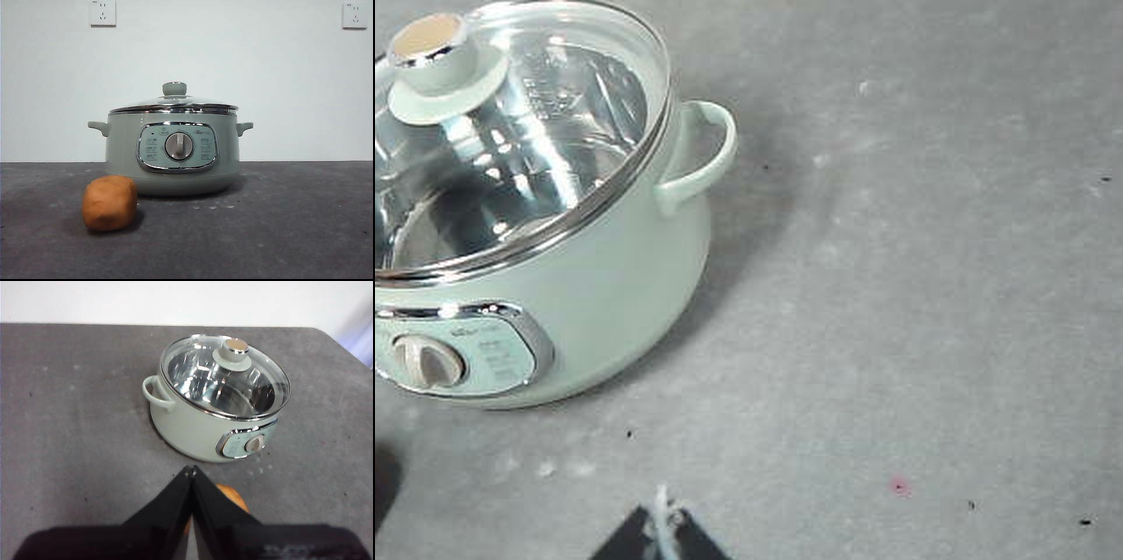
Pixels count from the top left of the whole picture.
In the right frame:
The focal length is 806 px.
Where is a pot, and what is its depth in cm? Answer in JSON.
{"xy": [555, 298], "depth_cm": 42.1}
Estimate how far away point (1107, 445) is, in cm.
42.0
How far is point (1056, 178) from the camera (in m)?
0.530
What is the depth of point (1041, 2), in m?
0.637
